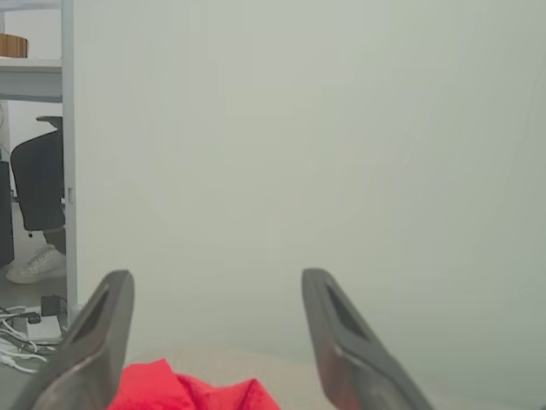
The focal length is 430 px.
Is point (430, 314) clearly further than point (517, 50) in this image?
Yes

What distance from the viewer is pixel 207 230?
84.2 centimetres

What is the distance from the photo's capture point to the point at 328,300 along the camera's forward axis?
0.305 ft

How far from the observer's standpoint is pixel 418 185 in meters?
0.754

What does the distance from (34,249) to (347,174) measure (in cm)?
172.7

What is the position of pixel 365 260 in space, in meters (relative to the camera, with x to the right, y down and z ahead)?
(0.165, 0.102, 0.788)

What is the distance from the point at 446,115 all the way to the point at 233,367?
52.2 centimetres

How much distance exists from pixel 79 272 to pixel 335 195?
1.917 feet

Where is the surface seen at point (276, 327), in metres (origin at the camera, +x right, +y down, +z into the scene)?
(0.007, 0.247, 0.840)

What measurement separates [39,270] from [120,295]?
1900mm

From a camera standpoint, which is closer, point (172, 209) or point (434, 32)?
point (434, 32)

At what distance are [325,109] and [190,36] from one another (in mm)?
280

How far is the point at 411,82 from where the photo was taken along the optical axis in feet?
2.416

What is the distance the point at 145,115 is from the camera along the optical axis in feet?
2.741

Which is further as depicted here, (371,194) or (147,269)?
(147,269)

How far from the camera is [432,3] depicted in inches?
28.17

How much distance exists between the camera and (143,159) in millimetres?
849

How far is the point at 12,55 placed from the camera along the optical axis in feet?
3.372

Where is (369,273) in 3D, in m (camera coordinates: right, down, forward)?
(0.174, 0.125, 0.789)

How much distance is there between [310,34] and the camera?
756 mm

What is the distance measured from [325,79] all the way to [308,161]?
139mm

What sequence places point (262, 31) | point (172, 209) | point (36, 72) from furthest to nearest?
point (36, 72) → point (172, 209) → point (262, 31)

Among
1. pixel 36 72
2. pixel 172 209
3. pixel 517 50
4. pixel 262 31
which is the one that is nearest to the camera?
pixel 517 50
